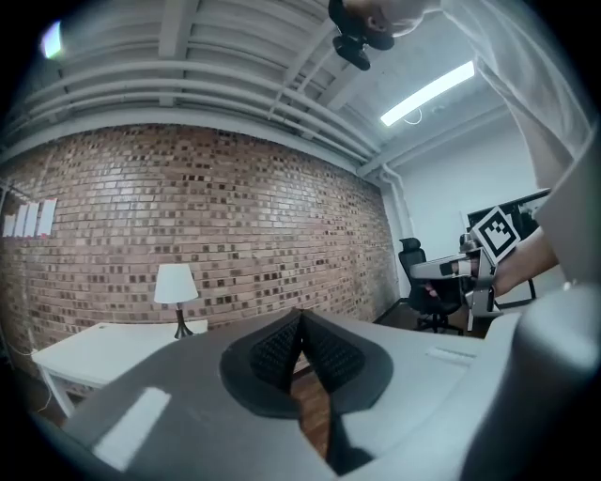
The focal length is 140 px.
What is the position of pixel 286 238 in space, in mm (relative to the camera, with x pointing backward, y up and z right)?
(-1227, 10, -108)

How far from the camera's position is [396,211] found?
7.965 ft

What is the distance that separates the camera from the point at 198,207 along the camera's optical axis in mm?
881

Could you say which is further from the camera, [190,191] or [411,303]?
[411,303]

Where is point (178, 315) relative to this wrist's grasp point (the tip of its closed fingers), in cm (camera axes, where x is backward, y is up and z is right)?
(-40.8, -31.8, -59.6)

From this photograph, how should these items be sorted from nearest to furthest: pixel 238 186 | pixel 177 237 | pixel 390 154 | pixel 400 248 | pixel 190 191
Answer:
pixel 177 237 → pixel 190 191 → pixel 238 186 → pixel 390 154 → pixel 400 248

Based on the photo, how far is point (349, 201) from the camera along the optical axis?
1.891 m

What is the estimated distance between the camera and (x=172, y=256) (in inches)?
28.79

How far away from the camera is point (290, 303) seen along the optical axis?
1117mm

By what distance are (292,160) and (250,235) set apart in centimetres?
100.2

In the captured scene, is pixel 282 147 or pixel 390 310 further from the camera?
pixel 390 310

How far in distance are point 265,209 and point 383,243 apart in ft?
6.742

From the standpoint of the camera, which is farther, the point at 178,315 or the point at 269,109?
the point at 269,109

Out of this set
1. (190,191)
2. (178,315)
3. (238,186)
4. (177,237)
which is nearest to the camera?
(178,315)

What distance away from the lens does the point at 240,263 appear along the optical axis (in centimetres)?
97.5

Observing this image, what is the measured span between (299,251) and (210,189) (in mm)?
893

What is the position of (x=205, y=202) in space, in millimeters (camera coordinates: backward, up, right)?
(-912, 271, -690)

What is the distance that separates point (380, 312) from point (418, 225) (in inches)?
61.28

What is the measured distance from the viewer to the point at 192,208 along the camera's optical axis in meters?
0.853

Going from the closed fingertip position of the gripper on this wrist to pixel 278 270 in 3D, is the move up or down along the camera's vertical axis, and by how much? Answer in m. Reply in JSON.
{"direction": "down", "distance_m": 0.196}

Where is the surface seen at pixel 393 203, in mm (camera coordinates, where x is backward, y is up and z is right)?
(-2466, 716, 1882)

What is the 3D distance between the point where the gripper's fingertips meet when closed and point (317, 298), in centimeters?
128.0

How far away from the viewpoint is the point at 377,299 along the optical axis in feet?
5.973

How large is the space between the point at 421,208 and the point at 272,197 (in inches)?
95.19

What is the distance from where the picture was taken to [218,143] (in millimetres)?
1036

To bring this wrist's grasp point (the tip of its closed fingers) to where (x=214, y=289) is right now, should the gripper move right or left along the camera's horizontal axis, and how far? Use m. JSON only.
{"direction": "left", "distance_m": 0.576}

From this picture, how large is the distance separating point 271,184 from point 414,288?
1837 millimetres
